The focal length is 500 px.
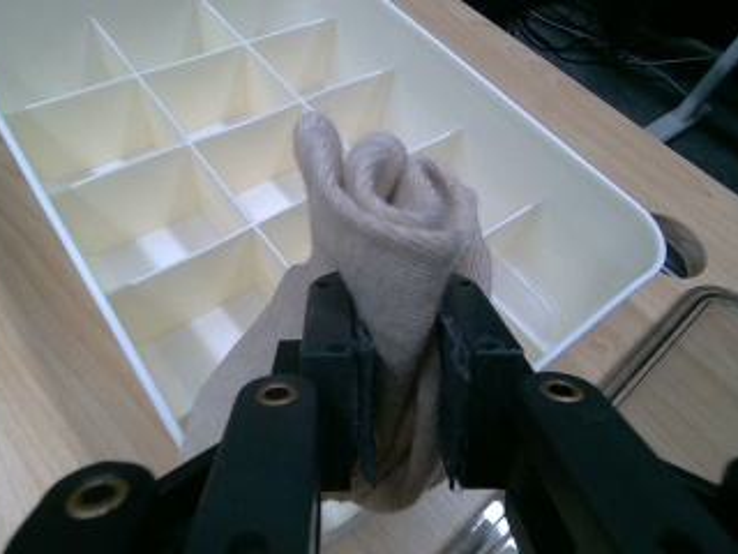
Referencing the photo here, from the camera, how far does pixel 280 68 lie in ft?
1.003

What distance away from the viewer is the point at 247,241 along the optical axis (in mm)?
215

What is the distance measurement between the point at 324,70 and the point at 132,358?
0.809 ft

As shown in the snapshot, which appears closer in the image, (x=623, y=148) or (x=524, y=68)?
(x=623, y=148)

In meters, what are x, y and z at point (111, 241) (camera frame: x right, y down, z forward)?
(-0.127, -0.018, 0.242)

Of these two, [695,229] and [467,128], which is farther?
[695,229]

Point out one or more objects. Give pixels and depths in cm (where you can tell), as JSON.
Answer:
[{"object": "clear tray", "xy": [736, 356]}, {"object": "cloth", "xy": [383, 231], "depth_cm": 8.7}, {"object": "bin", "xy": [598, 208], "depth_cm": 22.6}]

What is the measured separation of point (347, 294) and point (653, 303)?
0.821 ft

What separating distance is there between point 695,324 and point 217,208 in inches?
10.21

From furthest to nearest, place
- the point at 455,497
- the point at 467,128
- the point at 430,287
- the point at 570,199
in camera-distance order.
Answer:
1. the point at 467,128
2. the point at 570,199
3. the point at 455,497
4. the point at 430,287

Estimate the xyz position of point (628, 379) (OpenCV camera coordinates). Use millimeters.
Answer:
(127, 51, 252)

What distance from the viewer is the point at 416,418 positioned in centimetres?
9.4

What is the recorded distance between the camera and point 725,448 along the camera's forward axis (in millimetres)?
241

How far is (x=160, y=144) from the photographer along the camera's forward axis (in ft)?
0.904

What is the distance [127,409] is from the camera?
0.208 meters

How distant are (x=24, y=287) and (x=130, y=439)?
3.71 inches

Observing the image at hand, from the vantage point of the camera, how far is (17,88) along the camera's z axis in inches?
10.32

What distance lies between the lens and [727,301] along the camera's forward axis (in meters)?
0.290
